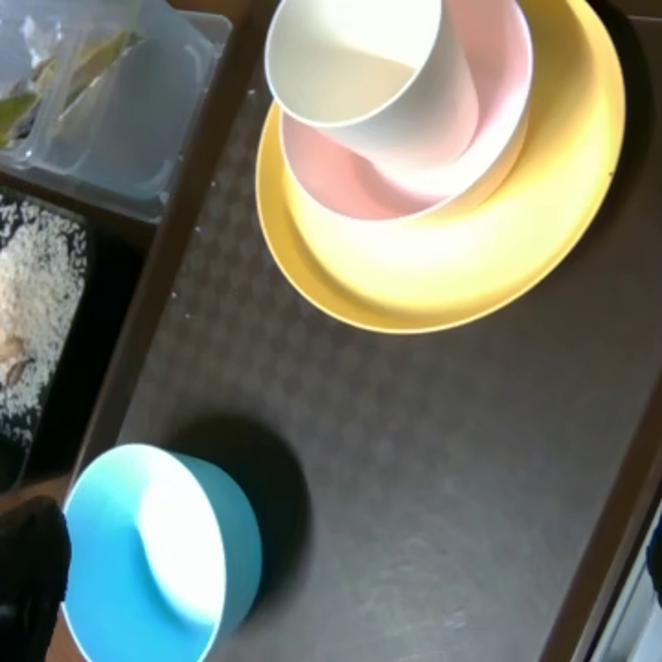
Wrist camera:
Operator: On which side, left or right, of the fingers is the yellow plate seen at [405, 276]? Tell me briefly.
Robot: Right, that's it.
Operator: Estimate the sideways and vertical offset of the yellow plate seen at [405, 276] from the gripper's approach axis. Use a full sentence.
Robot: It's 0.026 metres to the right and 0.029 metres down in the gripper's frame.
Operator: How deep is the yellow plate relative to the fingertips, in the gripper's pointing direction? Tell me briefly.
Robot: I'd say 0.209 metres.
